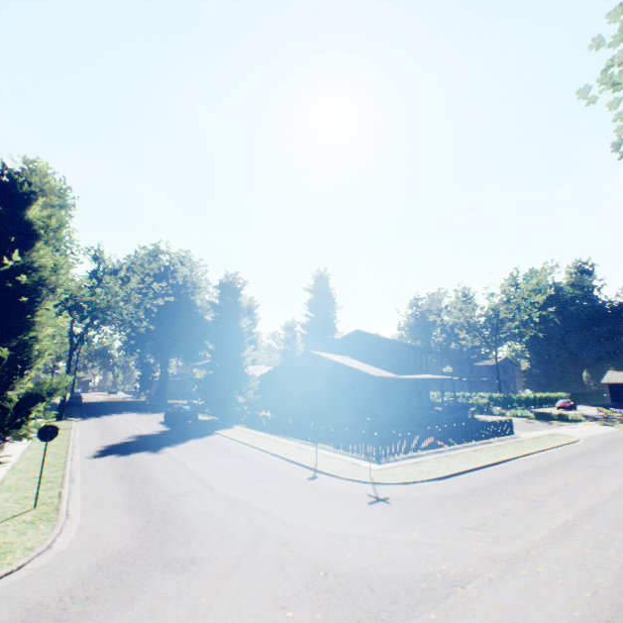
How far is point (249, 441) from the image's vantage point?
20.2m

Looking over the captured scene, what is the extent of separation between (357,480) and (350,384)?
48.0ft

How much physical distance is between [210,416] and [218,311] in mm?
11677

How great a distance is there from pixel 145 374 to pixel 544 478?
56.9 metres

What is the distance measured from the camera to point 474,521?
29.1 ft

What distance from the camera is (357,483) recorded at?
1207 centimetres

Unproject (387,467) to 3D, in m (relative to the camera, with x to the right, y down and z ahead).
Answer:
(3.43, 7.03, 14.27)

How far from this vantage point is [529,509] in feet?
32.1

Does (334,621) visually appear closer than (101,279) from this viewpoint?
Yes

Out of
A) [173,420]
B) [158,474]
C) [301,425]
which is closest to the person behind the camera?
[158,474]

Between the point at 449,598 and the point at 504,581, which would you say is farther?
the point at 504,581

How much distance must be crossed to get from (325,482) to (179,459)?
7.98 metres

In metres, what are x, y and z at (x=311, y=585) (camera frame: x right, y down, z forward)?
(0.00, 5.17, 5.96)

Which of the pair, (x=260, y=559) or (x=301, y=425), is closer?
(x=260, y=559)

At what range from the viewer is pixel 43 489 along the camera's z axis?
10776 millimetres

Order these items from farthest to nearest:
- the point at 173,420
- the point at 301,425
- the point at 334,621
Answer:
the point at 173,420 → the point at 301,425 → the point at 334,621

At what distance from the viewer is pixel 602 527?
860cm

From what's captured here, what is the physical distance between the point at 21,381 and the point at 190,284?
47.7m

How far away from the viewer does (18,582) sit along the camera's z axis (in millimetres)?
5918

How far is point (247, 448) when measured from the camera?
734 inches

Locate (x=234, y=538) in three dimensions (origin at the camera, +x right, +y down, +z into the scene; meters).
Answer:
(-1.88, 5.55, 7.73)

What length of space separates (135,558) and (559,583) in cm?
859

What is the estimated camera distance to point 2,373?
14747 millimetres
